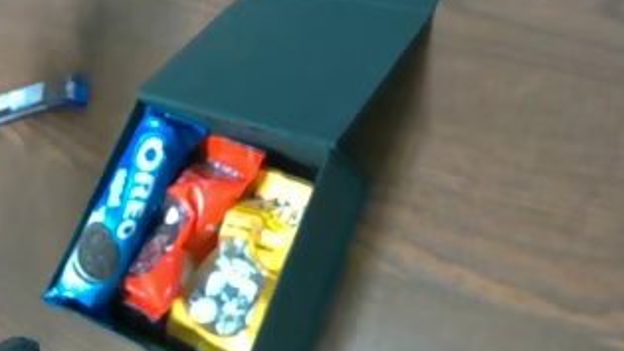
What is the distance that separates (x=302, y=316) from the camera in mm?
484

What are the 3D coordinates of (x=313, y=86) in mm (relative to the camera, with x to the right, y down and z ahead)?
(3, -71, 510)

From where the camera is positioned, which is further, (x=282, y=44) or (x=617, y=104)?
(x=282, y=44)

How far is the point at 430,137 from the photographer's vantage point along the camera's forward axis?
20.60 inches

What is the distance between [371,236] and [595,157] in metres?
0.181

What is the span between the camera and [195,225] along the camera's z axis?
51.9cm

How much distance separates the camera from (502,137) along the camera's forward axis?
49.9 cm

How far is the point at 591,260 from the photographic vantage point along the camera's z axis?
44.3 cm

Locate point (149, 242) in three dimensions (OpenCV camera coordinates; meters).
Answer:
(-0.128, 0.053, 0.525)

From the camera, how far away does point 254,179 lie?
525mm

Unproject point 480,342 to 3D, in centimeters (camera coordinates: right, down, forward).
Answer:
(12.1, 11.8, 45.6)

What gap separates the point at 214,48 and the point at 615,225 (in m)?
0.362

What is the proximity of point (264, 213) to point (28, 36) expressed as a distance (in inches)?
17.58

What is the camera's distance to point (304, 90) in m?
0.508

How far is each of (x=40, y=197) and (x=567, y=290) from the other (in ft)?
1.692

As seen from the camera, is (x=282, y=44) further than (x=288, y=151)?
Yes

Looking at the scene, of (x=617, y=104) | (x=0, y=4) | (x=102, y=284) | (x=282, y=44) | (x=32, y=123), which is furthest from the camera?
(x=0, y=4)

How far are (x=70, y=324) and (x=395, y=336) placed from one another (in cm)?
30.8

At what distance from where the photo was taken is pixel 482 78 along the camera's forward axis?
0.522 metres

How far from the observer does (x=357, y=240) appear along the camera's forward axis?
0.519 meters

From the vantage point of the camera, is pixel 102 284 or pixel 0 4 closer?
pixel 102 284

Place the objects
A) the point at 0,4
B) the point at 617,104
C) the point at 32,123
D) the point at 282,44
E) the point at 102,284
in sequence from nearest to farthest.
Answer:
the point at 617,104 < the point at 102,284 < the point at 282,44 < the point at 32,123 < the point at 0,4

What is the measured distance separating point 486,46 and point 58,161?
447mm
